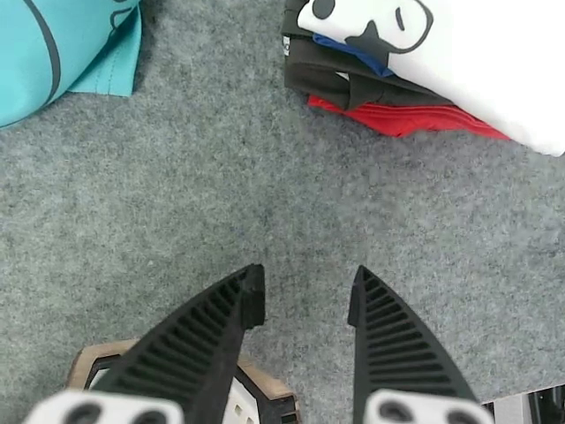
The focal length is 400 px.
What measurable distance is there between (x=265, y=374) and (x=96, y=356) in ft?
0.336

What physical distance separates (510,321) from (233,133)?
0.742ft

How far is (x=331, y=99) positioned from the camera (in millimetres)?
212

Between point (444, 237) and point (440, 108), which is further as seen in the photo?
point (444, 237)

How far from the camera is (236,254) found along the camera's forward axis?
24.0 cm

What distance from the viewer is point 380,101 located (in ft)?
0.692

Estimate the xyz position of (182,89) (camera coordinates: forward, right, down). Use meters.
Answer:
(0.225, -0.061, -0.069)

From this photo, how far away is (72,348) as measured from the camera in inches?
9.21

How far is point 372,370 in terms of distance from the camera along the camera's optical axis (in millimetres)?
89

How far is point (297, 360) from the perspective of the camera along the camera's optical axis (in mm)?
257

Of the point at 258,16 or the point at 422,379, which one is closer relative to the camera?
the point at 422,379

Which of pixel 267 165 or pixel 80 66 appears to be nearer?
pixel 80 66

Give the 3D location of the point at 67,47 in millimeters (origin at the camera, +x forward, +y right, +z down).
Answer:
(179, -100, -74)

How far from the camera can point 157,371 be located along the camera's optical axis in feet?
0.279

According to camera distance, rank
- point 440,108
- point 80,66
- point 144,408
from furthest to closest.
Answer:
1. point 440,108
2. point 80,66
3. point 144,408

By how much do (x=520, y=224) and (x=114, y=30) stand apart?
0.897 ft

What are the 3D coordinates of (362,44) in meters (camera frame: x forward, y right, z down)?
(0.177, 0.031, -0.074)

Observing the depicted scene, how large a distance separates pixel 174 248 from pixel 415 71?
0.160 metres

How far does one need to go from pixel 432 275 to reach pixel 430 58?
14.3 centimetres

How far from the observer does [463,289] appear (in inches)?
10.57

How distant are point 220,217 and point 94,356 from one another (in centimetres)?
11.1

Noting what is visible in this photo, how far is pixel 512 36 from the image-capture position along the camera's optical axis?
0.177 metres

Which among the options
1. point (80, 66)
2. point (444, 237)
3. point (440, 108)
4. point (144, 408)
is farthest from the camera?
point (444, 237)
